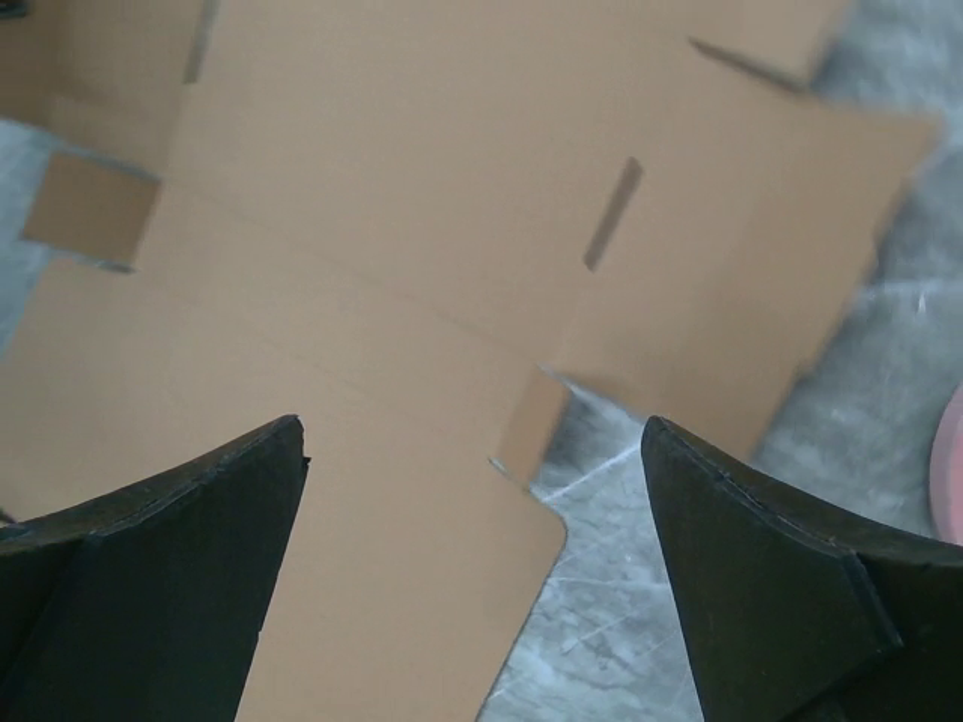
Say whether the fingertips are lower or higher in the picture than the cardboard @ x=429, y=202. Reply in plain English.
The fingertips are lower in the picture.

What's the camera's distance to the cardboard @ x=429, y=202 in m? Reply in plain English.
Looks like 0.349 metres.

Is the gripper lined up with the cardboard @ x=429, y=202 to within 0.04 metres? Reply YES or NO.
NO.

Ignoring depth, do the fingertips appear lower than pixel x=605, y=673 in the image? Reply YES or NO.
NO.

